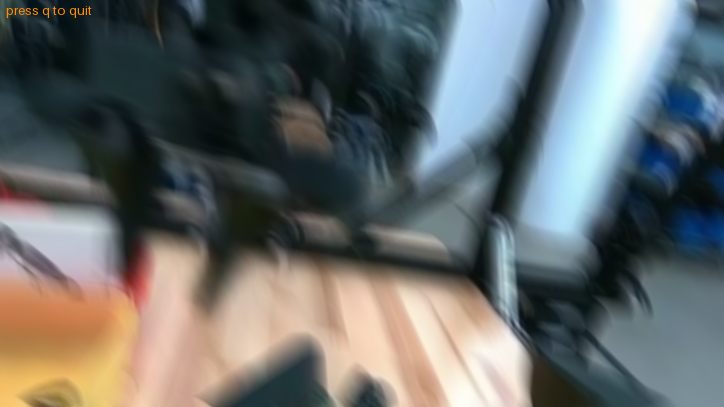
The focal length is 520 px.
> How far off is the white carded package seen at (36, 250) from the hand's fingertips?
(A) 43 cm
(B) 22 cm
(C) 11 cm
(A)
